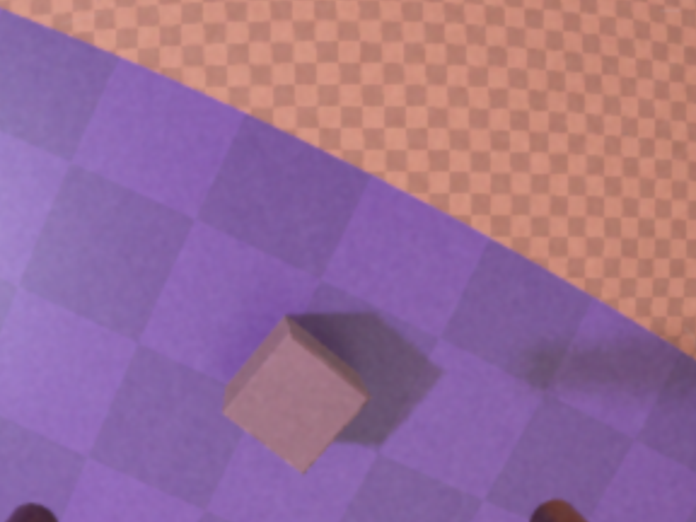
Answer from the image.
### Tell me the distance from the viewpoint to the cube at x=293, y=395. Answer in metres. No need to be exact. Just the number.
0.24

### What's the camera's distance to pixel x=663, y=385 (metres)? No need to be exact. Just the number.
0.30

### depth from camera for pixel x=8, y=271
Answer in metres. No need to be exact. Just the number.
0.26

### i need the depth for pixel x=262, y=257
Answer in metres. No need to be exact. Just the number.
0.27

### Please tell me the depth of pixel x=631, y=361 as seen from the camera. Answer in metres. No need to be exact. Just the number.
0.29

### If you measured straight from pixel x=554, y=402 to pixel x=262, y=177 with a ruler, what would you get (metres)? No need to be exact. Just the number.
0.15

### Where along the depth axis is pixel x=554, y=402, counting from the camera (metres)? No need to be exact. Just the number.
0.29

